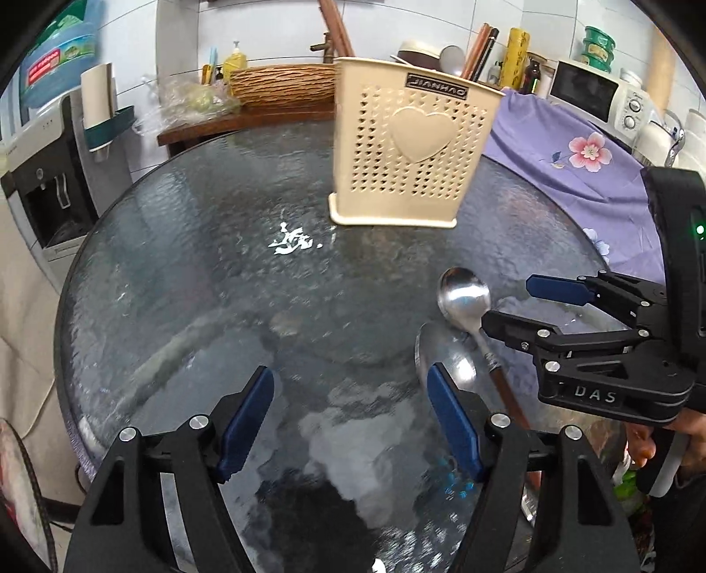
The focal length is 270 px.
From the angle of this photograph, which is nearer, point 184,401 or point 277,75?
point 184,401

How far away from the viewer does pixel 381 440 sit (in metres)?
0.133

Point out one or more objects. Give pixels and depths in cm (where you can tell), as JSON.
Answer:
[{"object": "microwave", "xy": [587, 93]}, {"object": "water dispenser", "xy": [48, 176]}, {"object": "wicker basket", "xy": [282, 84], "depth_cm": 55.9}, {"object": "round glass table", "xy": [211, 273]}, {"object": "oval all-metal spoon", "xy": [445, 357]}, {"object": "brown handle", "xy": [507, 392], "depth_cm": 15.0}]

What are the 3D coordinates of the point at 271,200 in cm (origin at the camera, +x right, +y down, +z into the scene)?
(-9.0, -10.7, 27.8)

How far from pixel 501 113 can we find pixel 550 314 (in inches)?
36.15

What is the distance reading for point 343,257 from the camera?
0.226 meters

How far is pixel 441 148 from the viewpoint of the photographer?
0.652ft

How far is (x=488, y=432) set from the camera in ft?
0.225

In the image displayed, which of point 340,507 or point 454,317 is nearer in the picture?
point 340,507

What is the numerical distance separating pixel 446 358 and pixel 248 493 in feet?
0.445

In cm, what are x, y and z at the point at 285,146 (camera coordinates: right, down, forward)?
(-11.6, -26.2, 40.9)

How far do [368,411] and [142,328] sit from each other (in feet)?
0.572

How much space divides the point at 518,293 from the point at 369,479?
8.02 inches

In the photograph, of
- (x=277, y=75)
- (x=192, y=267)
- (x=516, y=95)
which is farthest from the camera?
(x=516, y=95)

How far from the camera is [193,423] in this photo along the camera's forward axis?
0.222 ft

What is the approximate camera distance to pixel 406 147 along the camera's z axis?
19.6 cm

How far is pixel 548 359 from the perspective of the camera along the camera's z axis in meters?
0.099

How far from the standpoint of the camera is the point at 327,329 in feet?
0.583
